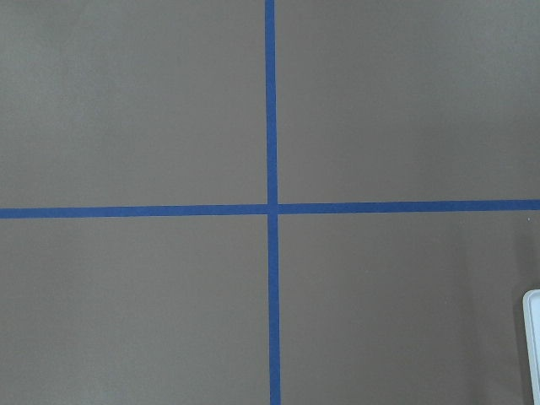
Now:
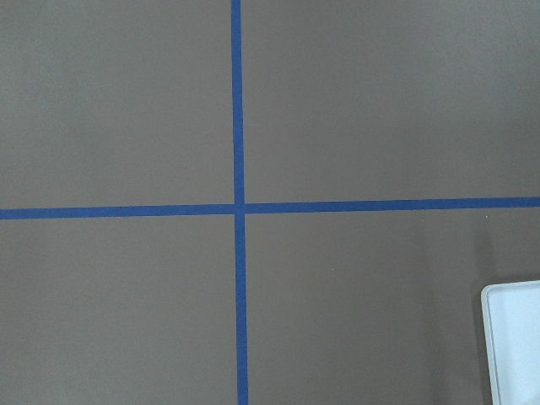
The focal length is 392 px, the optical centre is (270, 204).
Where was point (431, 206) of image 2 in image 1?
[470, 207]
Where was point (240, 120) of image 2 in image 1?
[274, 120]
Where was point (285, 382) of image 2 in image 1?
[318, 385]
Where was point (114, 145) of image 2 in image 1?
[149, 146]
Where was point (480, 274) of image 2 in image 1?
[522, 279]
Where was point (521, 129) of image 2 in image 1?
out of view
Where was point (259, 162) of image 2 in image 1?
[292, 162]
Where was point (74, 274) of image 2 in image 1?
[111, 272]
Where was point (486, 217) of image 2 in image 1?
[528, 219]
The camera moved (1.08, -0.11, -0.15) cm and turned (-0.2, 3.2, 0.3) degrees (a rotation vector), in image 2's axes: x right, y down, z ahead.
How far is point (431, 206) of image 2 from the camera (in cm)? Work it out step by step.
Match in image 1: (470, 207)
Lens distortion: small
Corrected for the turn = (470, 207) rotated by (0.2, -3.2, -0.3) degrees = (443, 205)
Disparity in x = 443 − 431 = 12 px
Pixels from centre = 443 − 270 = 173 px
Depth = (focal length × move right − pixels from centre × move ahead) ÷ disparity = (392 × 1.08 − 173 × (-0.15)) ÷ 12 = (423.36 − (-25.95)) ÷ 12 = 449.31 ÷ 12 = 37.4 cm
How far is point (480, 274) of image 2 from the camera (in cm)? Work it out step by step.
Match in image 1: (522, 279)
Lens distortion: small
Corrected for the turn = (522, 279) rotated by (0.2, -3.2, -0.3) degrees = (492, 274)
Disparity in x = 492 − 480 = 12 px
Pixels from centre = 492 − 270 = 222 px
Depth = (focal length × move right − pixels from centre × move ahead) ÷ disparity = (392 × 1.08 − 222 × (-0.15)) ÷ 12 = (423.36 − (-33.3)) ÷ 12 = 456.66 ÷ 12 = 38.1 cm
